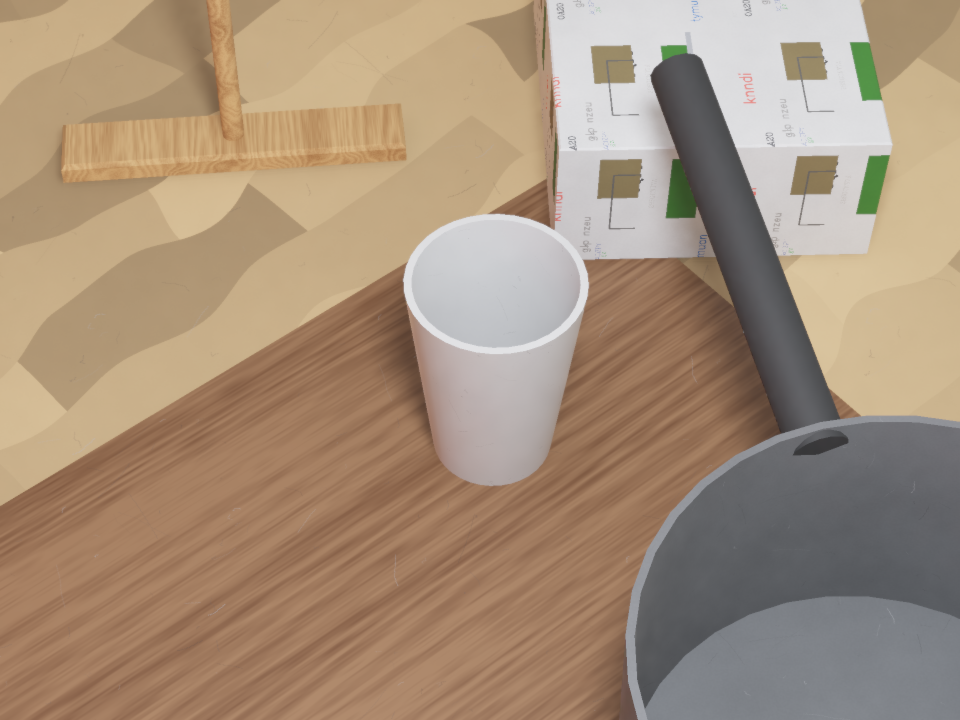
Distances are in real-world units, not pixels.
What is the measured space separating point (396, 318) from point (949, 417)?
0.799 ft

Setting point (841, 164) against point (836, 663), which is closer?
point (836, 663)

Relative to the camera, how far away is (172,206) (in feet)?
3.128

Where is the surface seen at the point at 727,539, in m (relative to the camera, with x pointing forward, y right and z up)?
(0.758, 0.091, -0.066)

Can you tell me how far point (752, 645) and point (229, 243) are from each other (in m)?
0.307

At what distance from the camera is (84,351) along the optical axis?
89.9cm

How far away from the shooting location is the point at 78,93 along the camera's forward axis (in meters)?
0.999

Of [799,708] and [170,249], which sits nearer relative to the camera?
[799,708]

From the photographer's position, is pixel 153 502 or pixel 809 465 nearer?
pixel 809 465

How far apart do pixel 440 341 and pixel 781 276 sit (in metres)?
0.130

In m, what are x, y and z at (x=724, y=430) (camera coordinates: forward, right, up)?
(0.874, 0.104, -0.030)

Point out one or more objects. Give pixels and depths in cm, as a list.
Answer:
- cup [494, 307]: 84.7 cm

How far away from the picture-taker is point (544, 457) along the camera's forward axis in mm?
860

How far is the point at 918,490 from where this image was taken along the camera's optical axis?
76.3 centimetres

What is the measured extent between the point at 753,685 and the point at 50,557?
0.285m

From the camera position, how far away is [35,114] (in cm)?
99.0

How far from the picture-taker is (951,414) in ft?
2.894

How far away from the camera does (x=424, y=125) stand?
38.90 inches
